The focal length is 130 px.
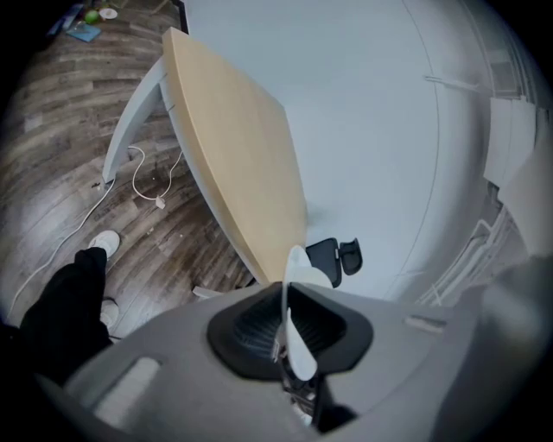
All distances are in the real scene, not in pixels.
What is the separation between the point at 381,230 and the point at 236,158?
168.1 cm

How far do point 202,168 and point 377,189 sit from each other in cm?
137.1

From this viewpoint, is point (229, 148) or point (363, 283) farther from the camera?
point (363, 283)

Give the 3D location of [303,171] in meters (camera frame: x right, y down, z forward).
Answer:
(0.223, -0.435, 1.108)

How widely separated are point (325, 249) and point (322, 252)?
3.6 centimetres

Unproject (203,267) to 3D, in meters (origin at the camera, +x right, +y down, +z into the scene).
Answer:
(-0.607, 0.382, 0.937)

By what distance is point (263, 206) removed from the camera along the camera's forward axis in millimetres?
390

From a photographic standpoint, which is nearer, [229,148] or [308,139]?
[229,148]

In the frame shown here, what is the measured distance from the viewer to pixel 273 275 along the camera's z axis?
40.5 centimetres

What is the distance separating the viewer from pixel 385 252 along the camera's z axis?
4.847 ft

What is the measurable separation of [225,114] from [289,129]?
830 mm

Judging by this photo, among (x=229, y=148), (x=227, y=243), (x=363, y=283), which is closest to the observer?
(x=229, y=148)

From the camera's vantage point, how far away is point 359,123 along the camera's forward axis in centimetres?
77.2

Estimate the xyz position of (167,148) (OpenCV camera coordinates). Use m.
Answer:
(-0.781, -0.507, 0.679)

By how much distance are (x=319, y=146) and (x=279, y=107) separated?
0.44 metres

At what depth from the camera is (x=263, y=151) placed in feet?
1.37

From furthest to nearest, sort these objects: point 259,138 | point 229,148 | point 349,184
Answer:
point 349,184, point 259,138, point 229,148

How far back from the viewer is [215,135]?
0.21 m

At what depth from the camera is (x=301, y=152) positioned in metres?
1.01

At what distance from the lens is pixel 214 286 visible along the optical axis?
1018 mm

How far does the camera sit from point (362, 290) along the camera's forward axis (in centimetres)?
216.9

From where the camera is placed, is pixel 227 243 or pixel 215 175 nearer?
pixel 215 175

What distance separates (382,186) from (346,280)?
1.70 metres
